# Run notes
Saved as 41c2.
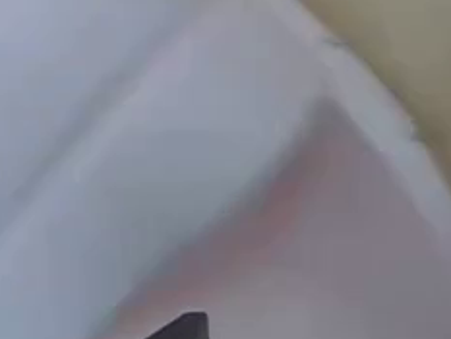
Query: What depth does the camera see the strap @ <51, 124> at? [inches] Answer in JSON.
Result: {"estimate_in": 5}
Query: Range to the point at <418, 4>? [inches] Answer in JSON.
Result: {"estimate_in": 5}
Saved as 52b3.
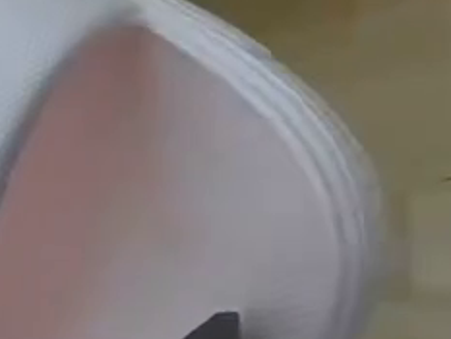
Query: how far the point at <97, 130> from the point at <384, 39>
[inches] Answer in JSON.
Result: {"estimate_in": 7}
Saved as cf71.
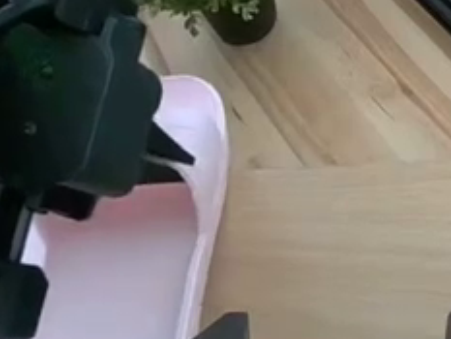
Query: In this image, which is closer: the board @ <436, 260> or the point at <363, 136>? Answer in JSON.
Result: {"estimate": "board @ <436, 260>"}
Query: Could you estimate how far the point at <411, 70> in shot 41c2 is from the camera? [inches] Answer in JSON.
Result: {"estimate_in": 5}
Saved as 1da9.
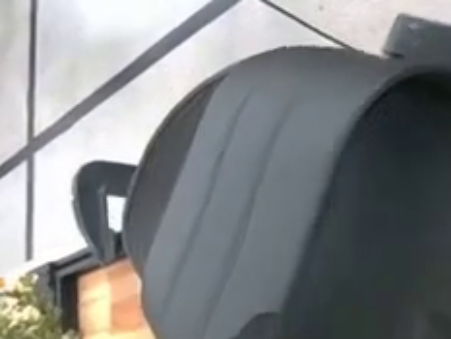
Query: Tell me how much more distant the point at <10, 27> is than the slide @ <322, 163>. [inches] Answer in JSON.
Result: {"estimate_in": 135}
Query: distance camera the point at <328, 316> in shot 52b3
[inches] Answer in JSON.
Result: {"estimate_in": 4}
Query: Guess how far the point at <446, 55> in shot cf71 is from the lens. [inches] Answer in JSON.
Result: {"estimate_in": 22}
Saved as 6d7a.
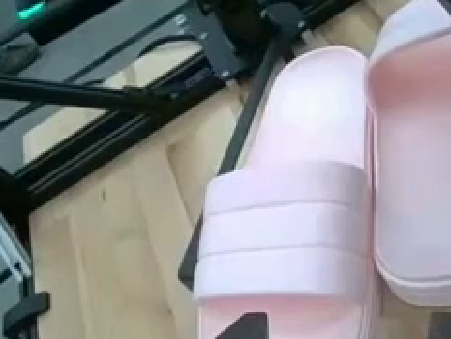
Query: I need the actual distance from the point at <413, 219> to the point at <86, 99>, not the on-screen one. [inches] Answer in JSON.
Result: {"estimate_in": 21}
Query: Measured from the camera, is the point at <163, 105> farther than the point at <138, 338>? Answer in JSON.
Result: {"estimate": true}
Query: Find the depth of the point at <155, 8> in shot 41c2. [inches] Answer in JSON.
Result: {"estimate_in": 4}
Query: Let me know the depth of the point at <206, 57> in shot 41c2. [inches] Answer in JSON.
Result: {"estimate_in": 4}
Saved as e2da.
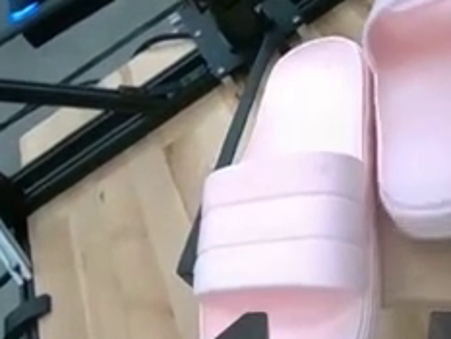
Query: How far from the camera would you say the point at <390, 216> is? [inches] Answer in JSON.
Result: {"estimate_in": 13}
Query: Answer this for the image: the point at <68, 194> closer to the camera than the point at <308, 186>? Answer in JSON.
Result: {"estimate": false}
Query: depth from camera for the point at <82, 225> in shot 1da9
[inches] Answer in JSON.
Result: {"estimate_in": 23}
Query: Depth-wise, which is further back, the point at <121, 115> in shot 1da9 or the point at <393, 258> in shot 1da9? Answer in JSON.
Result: {"estimate": "point at <121, 115> in shot 1da9"}
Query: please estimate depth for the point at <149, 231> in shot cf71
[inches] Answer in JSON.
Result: {"estimate_in": 14}
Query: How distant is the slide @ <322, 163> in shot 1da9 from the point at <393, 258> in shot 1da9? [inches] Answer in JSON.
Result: {"estimate_in": 1}
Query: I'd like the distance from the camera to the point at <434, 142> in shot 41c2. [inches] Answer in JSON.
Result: {"estimate_in": 5}
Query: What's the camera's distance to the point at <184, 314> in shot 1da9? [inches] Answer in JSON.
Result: {"estimate_in": 7}
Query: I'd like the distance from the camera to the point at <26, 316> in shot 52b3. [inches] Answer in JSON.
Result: {"estimate_in": 5}
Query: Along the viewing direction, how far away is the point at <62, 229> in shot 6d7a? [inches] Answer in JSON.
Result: {"estimate_in": 31}
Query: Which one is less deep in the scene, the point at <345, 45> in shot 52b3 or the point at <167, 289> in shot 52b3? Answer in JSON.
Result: {"estimate": "point at <167, 289> in shot 52b3"}
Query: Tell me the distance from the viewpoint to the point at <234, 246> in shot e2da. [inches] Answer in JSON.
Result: {"estimate_in": 13}
